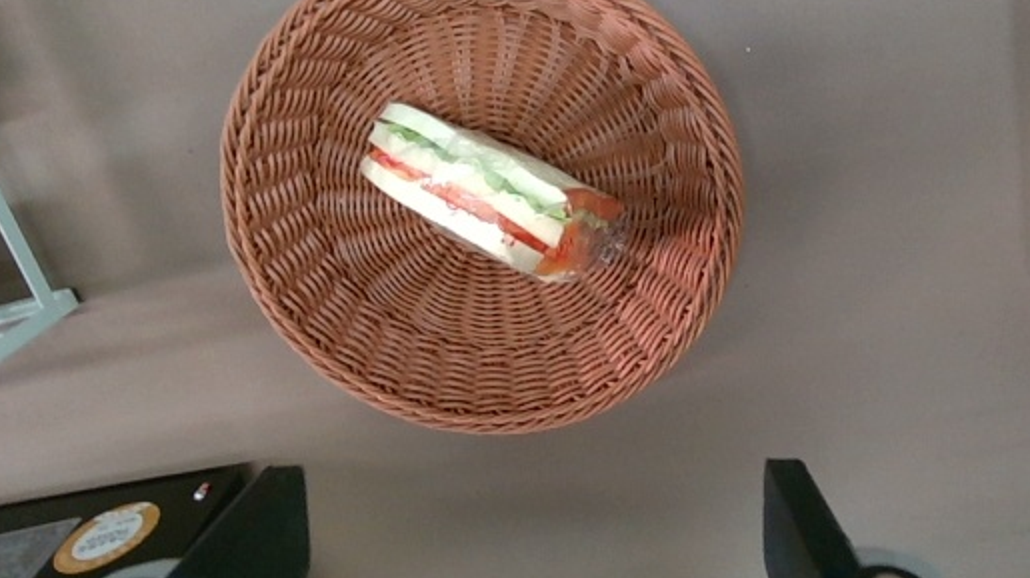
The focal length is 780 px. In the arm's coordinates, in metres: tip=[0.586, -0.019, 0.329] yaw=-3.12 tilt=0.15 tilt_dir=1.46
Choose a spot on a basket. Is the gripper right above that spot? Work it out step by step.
Basket: pixel (483, 399)
Going straight down, the gripper lands at: (573, 110)
Offset right in the image ≈ -0.060 m
Offset up in the image ≈ -0.178 m
Image right, in the arm's axes = (cos(yaw), sin(yaw)) = (cos(-3.12), sin(-3.12)) = (-1.000, -0.022)
Image up, in the arm's axes = (-sin(yaw), cos(yaw)) = (0.022, -1.000)
Move = offset right × image right + offset up × image up = -0.060 × (-1.000, -0.022) + (-0.178) × (0.022, -1.000) = (0.056, 0.179) m
Goal = tip + move = (0.586, -0.019) + (0.056, 0.179) = (0.642, 0.160) m
Distance to move = √(0.056² + 0.179²) = 0.188 m
Lined up (within 0.02 m)? 0.188 ≥ 0.02, so no
